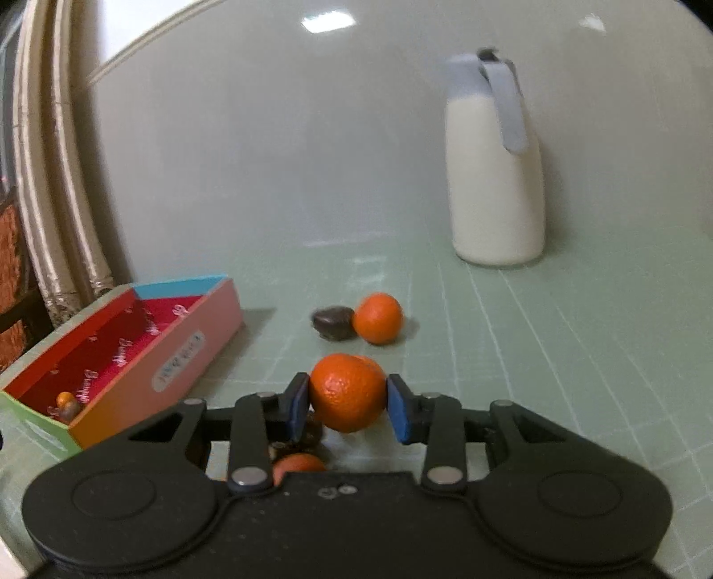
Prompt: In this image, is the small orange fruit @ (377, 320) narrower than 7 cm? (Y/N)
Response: Y

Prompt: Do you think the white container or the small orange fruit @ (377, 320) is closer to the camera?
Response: the small orange fruit

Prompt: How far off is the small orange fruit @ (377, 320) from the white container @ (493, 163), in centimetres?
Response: 22.2 cm

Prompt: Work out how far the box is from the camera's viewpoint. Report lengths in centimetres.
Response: 37.1 cm

